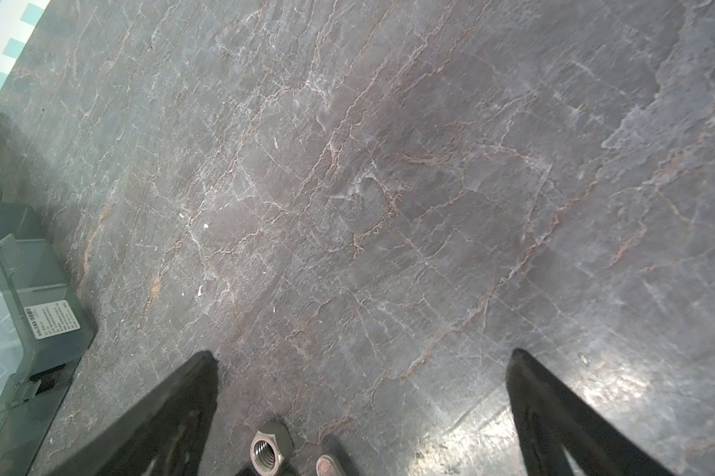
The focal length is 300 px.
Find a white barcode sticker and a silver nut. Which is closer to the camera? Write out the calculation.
White barcode sticker: at (50, 317), depth ≈ 26.7 cm
Silver nut: at (271, 448), depth ≈ 19.4 cm
Depths: 19.4 < 26.7
Closer to the camera: silver nut
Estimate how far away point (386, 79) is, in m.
0.177
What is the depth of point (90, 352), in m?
0.291
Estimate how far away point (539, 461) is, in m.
0.080
